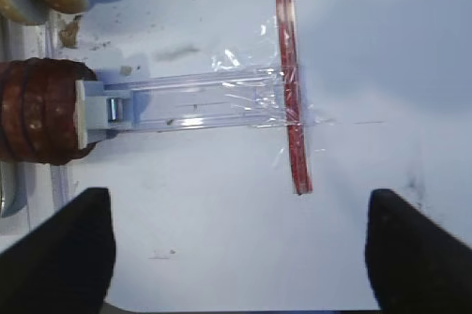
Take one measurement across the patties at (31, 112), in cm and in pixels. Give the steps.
Real size ≈ 6.1 cm
Edge pixels: (29, 161), (34, 58)
Size in pixels = √((34 - 29)² + (161 - 58)²) = 103 px
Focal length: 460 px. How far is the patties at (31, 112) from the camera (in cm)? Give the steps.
Distance = focal length · real size / size in pixels = 460 · 6.1 / 103 = 27.2 cm
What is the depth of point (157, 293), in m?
0.314
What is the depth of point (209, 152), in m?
0.306
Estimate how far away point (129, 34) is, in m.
0.313
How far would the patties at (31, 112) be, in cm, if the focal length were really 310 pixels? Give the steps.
Distance = focal length · real size / size in pixels = 310 · 6.1 / 103 = 18.4 cm
